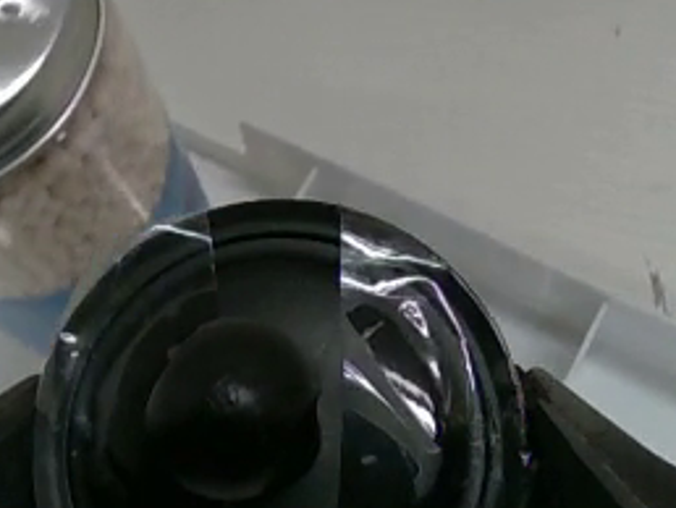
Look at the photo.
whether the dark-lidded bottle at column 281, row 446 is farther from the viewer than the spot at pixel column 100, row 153 no
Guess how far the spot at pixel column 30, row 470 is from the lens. About 12.3cm from the camera.
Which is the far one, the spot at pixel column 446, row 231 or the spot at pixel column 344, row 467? It would be the spot at pixel column 446, row 231.
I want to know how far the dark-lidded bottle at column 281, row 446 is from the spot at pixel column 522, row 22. 22.8cm or so.
